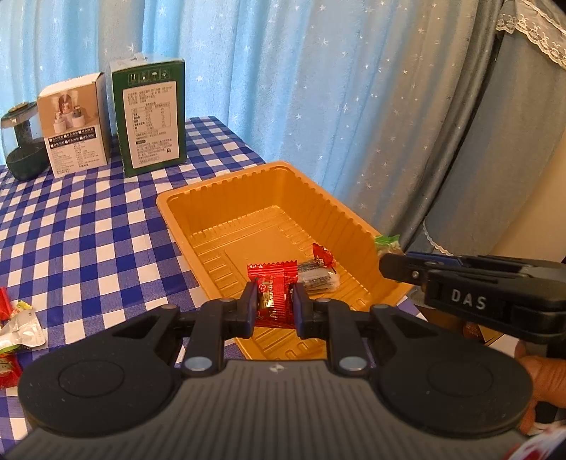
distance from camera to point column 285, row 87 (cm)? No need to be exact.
roughly 73 centimeters
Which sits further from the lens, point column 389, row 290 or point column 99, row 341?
point column 389, row 290
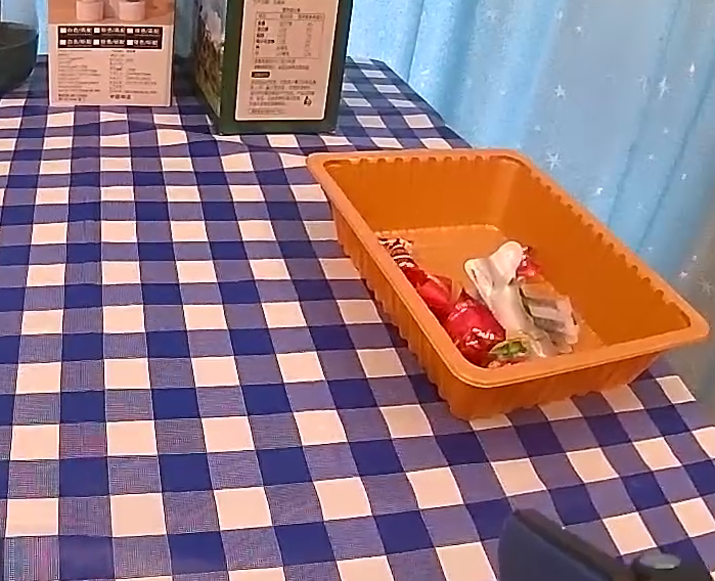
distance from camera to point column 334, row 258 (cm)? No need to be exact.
roughly 60 centimeters
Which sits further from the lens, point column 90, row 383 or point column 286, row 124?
point column 286, row 124
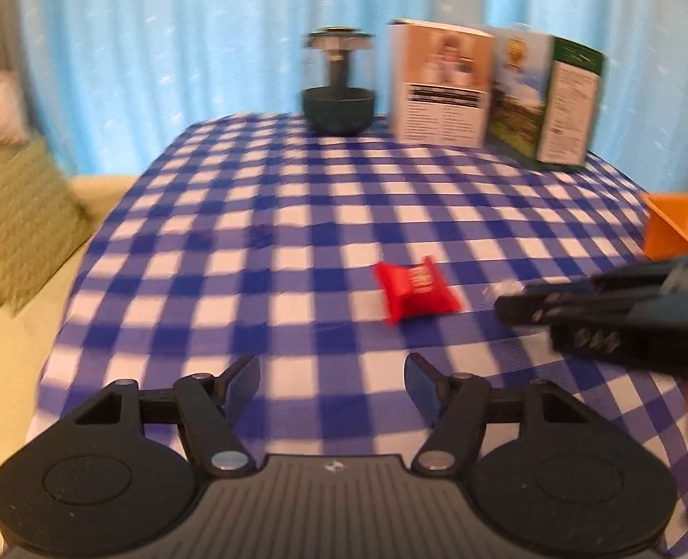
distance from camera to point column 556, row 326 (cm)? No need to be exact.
roughly 12 centimeters
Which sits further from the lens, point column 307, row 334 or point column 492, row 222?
point column 492, row 222
